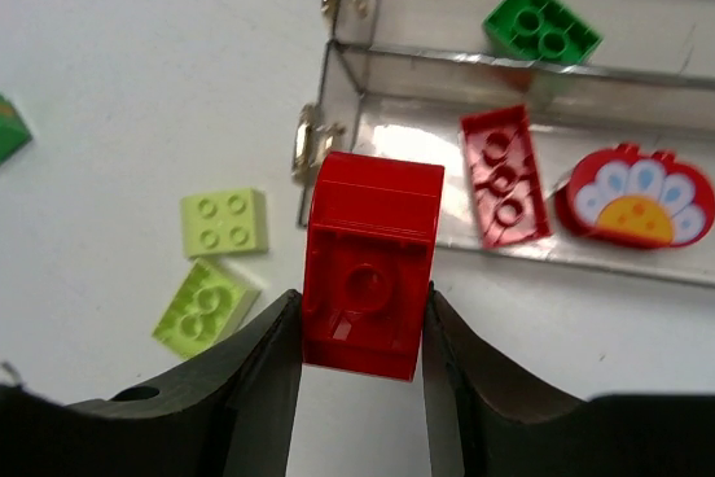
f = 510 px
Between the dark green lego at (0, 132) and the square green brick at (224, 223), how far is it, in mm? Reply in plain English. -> The square green brick at (224, 223) and the dark green lego at (0, 132) sit about 145 millimetres from each other.
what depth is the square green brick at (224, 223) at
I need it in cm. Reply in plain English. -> The square green brick at (224, 223) is at a depth of 26.0 centimetres.
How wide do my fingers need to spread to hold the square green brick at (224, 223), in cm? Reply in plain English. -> The real width of the square green brick at (224, 223) is roughly 4.3 centimetres.
